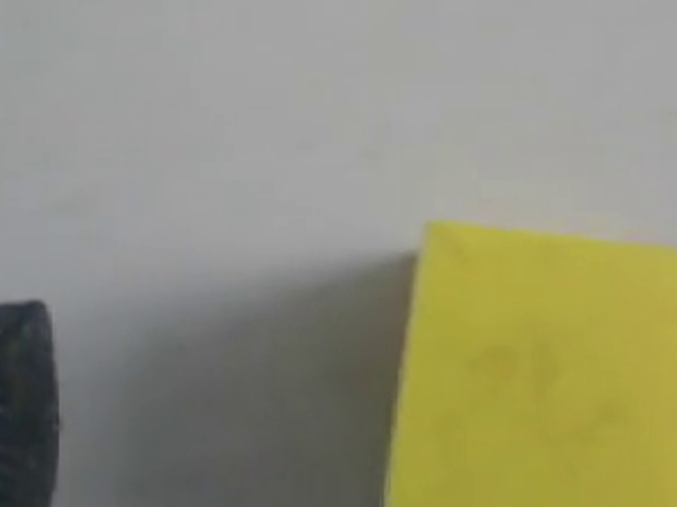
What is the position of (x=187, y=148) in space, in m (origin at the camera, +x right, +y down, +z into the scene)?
(-0.040, -0.028, 0.298)

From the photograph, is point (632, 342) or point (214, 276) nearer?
point (632, 342)

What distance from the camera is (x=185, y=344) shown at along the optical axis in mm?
294

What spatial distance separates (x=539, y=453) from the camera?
22.3cm

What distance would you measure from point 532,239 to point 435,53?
0.277 ft

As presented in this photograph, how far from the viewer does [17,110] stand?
0.999 feet

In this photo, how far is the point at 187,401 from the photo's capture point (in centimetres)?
29.2

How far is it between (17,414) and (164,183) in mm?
189

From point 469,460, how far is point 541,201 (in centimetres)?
8.6

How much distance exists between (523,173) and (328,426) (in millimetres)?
80

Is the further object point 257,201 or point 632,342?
point 257,201

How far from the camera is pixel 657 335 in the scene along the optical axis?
0.22 m

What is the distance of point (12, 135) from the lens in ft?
1.00

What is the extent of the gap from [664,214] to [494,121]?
0.05 m

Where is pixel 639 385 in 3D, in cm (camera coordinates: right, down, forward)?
(5.9, 2.5, 22.1)

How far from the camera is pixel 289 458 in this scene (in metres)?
0.29

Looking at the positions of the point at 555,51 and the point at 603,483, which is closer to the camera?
the point at 603,483

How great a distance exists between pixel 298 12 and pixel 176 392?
103mm

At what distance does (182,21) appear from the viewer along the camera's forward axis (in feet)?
0.99

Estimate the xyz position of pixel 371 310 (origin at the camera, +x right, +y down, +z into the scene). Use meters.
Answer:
(0.008, 0.014, 0.289)

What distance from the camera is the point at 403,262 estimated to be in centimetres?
28.9
